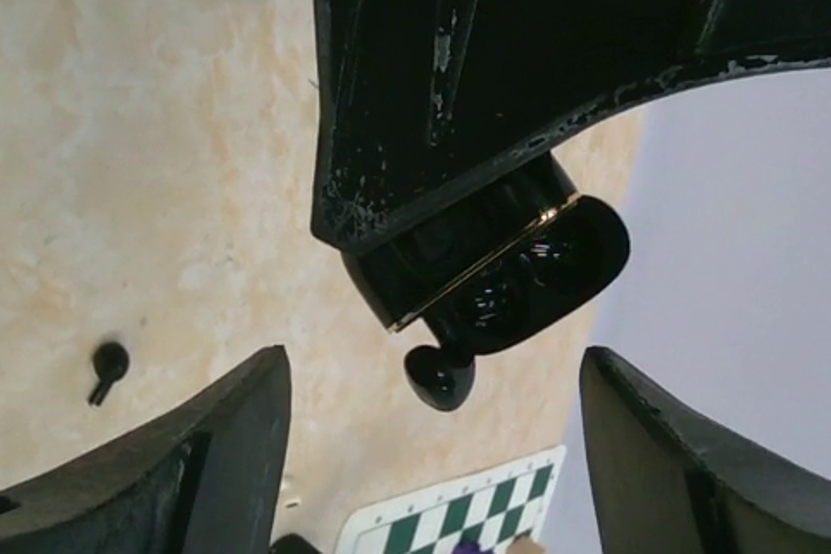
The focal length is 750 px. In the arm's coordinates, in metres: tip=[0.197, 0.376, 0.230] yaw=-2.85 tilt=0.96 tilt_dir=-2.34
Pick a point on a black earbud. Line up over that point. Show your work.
Black earbud: at (437, 366)
Where the gripper would land: (369, 327)
Error right in the picture ≈ 0.009 m
Error up in the picture ≈ -0.010 m
Picture right, in the arm's axes = (cos(yaw), sin(yaw)) = (cos(-2.85), sin(-2.85)) = (-0.958, -0.287)
Picture up, in the arm's axes = (-sin(yaw), cos(yaw)) = (0.287, -0.958)
Move = error right · picture right + error up · picture up = 0.009 · (-0.958, -0.287) + (-0.010) · (0.287, -0.958) = (-0.011, 0.007) m
Target = tip + move = (0.197, 0.376) + (-0.011, 0.007) = (0.186, 0.383) m
Distance to move = √((-0.011)² + 0.007²) = 0.013 m
Lined up already (within 0.02 m)? 0.013 < 0.02, so yes
